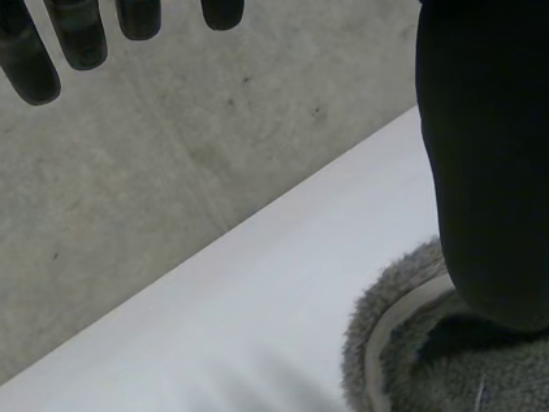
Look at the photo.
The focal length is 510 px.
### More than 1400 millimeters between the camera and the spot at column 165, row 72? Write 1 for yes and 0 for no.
0

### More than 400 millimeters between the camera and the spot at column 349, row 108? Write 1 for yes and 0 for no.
1

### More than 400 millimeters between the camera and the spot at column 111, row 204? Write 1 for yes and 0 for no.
1

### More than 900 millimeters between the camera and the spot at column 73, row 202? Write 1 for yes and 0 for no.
0

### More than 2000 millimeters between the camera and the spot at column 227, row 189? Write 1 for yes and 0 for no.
0

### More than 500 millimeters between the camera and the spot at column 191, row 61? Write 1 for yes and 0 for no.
1

